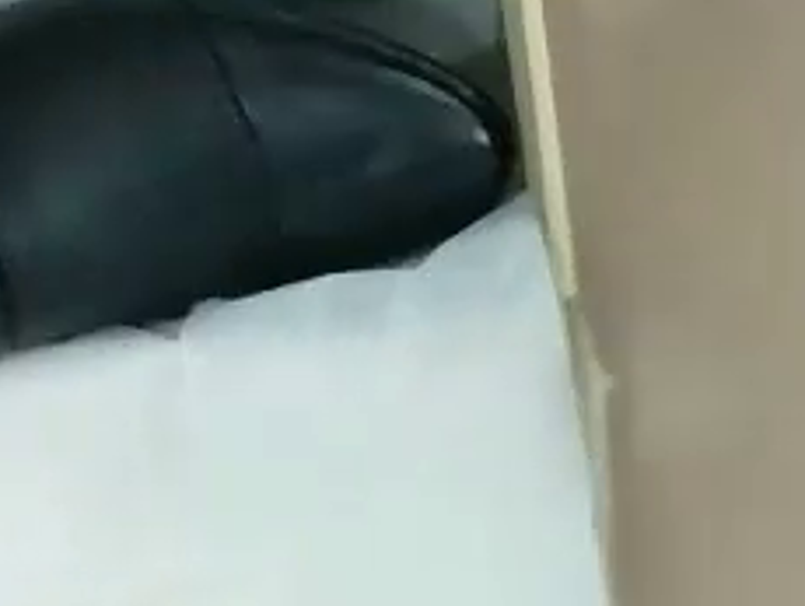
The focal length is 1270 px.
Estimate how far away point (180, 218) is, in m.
0.331
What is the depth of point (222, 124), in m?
0.329
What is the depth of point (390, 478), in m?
0.371
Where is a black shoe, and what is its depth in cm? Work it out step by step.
Position in the image: (183, 148)
Opposite edges: (17, 5), (80, 339)
Apparent size = sqrt((80 - 17)^2 + (339 - 5)^2) = 340 px
Physical size: about 9.4 cm
Distance = focal length * physical size / apparent size = 1270 * 9.4 / 340 = 35.1 cm
